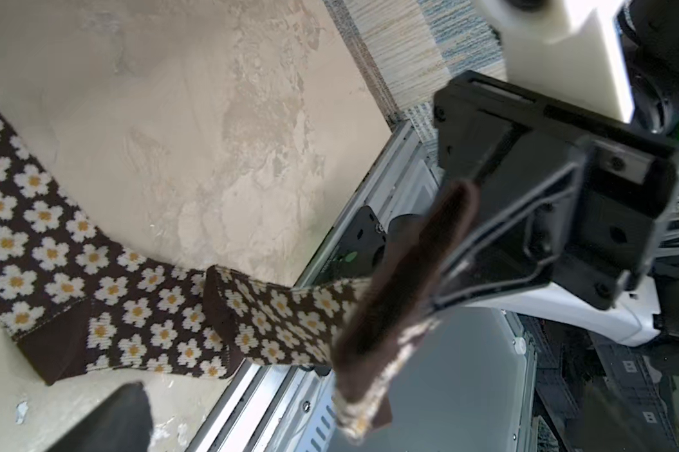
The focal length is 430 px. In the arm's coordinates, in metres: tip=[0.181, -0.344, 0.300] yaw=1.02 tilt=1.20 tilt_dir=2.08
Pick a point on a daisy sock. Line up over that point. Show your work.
Daisy sock: at (91, 305)
Going straight down, the gripper lands at: (2, 406)
Gap right in the image ≈ 0.032 m
Gap up in the image ≈ 0.059 m
Image right, in the arm's axes = (cos(yaw), sin(yaw)) = (cos(1.02), sin(1.02)) = (0.523, 0.852)
Image up, in the arm's axes = (-sin(yaw), cos(yaw)) = (-0.852, 0.523)
Move = gap right · image right + gap up · image up = 0.032 · (0.523, 0.852) + 0.059 · (-0.852, 0.523) = (-0.034, 0.058) m
New position = tip + move = (0.181, -0.344) + (-0.034, 0.058) = (0.147, -0.286) m
Distance to move = √((-0.034)² + 0.058²) = 0.067 m
Lined up to begin with (within 0.02 m)? 0.067 ≥ 0.02, so no
